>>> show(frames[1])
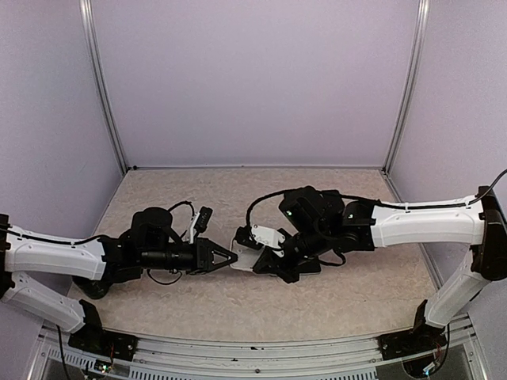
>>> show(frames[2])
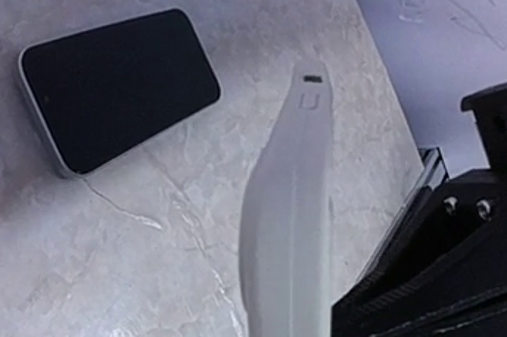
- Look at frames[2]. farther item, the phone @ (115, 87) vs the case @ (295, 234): phone
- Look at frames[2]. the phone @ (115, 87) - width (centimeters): 6.9
